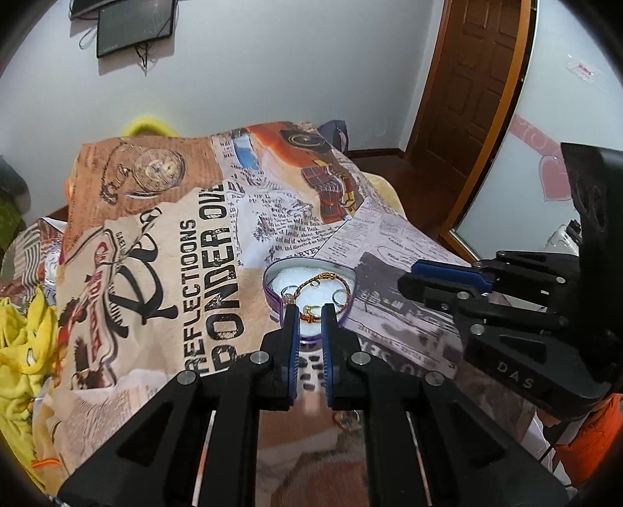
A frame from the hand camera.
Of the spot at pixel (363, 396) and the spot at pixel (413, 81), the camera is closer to the spot at pixel (363, 396).
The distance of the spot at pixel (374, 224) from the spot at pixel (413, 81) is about 1962 mm.
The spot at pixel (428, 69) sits 1384 mm from the camera.
